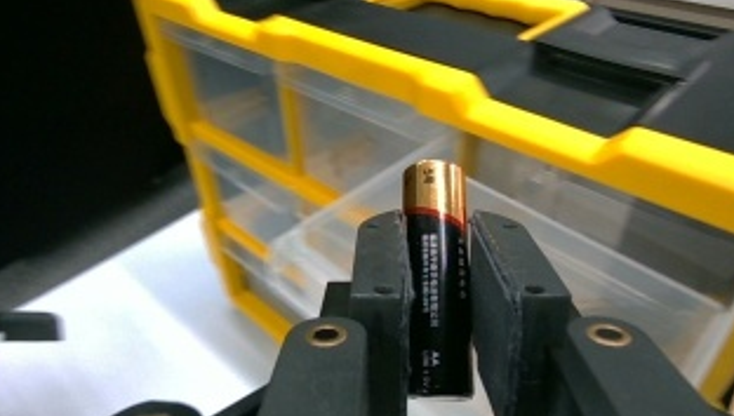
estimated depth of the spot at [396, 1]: 32.5 cm
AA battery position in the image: [434, 278]
